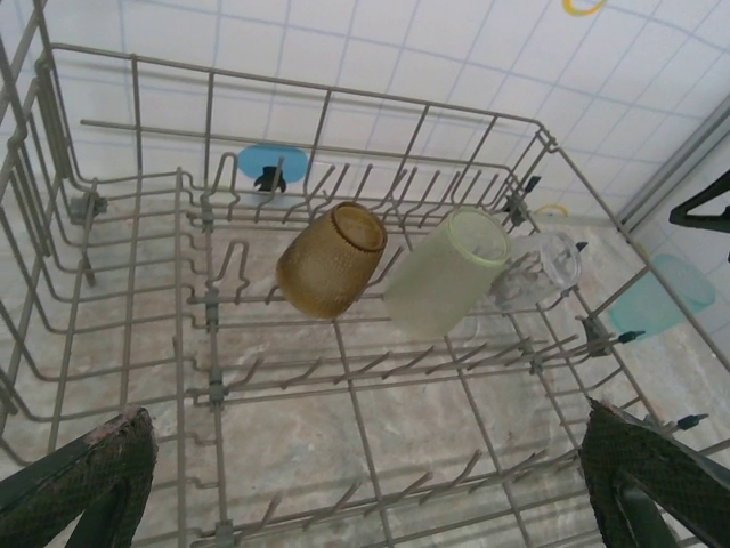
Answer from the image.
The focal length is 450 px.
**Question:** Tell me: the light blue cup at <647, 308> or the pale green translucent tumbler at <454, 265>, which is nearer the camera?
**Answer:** pale green translucent tumbler

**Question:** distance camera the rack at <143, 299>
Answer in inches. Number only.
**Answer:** 16.1

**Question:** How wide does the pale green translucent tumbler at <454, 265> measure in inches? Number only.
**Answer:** 2.7

